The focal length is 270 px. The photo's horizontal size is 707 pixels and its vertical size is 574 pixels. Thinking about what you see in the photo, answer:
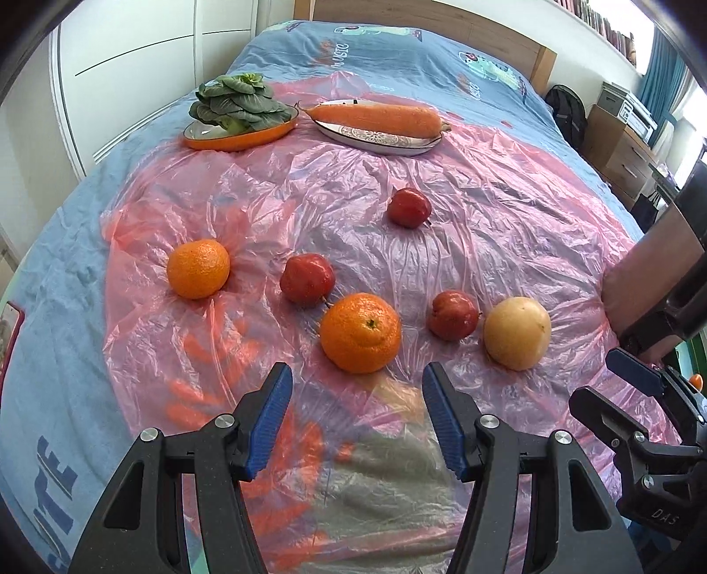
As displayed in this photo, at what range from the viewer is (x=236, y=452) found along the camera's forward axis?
0.213ft

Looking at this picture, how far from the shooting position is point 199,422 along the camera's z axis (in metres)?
0.114

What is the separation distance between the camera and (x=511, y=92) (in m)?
0.784

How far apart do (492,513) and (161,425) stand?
0.151 metres

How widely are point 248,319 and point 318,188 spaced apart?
0.135m

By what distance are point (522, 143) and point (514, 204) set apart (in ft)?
1.004

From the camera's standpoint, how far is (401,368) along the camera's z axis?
0.512 feet

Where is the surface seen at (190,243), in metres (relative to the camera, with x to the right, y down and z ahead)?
(-0.108, -0.036, 0.153)

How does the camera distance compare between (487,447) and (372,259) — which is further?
(372,259)

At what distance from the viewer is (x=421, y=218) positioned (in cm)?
21.1

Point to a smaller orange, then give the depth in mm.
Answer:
(198, 268), 148 mm

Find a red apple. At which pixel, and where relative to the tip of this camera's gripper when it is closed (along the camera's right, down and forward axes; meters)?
[452,315], offset (0.059, -0.025, 0.026)

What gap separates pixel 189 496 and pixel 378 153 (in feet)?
1.179

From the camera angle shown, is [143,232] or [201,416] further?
[143,232]

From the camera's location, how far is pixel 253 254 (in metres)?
0.177

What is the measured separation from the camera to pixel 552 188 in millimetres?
315

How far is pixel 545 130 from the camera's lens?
0.761 metres

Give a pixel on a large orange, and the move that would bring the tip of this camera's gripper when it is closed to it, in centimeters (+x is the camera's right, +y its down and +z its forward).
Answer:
(360, 333), offset (0.3, -1.8, 0.4)

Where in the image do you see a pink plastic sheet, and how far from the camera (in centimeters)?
(486, 230), 22.4 centimeters

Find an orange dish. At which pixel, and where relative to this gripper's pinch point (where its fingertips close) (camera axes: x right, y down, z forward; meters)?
(241,139), offset (-0.137, -0.226, 0.134)

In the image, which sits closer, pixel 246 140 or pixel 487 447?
pixel 487 447

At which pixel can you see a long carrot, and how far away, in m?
[379, 118], 0.299 m

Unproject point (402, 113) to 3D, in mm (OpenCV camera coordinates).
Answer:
(63, -249, 299)
